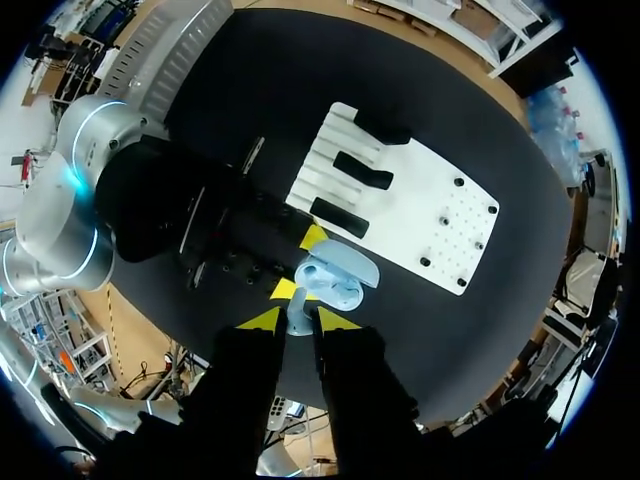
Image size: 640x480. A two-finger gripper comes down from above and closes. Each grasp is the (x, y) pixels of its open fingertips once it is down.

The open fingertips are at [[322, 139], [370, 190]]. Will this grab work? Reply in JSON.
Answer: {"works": false, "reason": "finger_hits_object"}

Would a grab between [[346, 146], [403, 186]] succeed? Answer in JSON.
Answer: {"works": false, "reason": "slips"}

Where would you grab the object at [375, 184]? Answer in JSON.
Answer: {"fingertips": [[352, 188], [367, 157]]}

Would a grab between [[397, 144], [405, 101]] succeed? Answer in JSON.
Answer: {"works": false, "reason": "finger_hits_object"}

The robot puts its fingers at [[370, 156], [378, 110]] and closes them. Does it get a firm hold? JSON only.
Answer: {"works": true}

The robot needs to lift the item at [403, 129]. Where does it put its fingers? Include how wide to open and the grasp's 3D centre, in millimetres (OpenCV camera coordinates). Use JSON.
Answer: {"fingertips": [[371, 148], [384, 119]], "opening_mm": 45, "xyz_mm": [87, -123, 230]}

